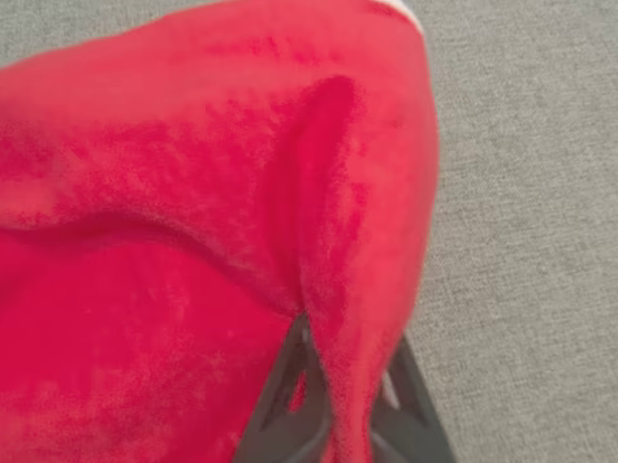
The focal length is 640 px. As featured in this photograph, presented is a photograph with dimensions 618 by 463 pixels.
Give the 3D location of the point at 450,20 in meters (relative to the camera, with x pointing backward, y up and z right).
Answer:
(-0.227, 0.074, 0.050)

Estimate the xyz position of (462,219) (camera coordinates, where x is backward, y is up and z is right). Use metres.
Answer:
(-0.185, 0.003, 0.044)

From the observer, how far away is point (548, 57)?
0.222 m

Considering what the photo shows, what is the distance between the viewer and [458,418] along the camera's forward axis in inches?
6.16

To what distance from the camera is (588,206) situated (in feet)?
0.629

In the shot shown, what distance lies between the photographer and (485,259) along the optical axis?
0.179 meters

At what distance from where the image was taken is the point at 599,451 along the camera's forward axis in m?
0.156

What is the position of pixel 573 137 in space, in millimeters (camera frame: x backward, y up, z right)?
(-205, 30, 85)

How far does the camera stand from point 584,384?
0.164m

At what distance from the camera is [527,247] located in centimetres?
18.3

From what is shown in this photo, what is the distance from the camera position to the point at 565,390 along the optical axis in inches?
6.39

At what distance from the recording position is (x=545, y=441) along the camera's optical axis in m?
0.155

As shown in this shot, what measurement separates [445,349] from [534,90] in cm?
10.0
